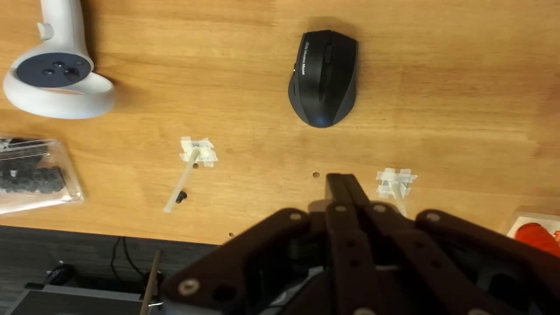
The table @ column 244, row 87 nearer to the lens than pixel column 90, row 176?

Yes.

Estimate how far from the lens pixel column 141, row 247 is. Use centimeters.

170.9 cm.

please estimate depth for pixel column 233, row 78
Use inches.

13.9 in.

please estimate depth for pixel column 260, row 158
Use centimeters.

40.9 cm.

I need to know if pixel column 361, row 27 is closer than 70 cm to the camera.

Yes.

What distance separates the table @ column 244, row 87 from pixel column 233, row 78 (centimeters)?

1.5 cm.

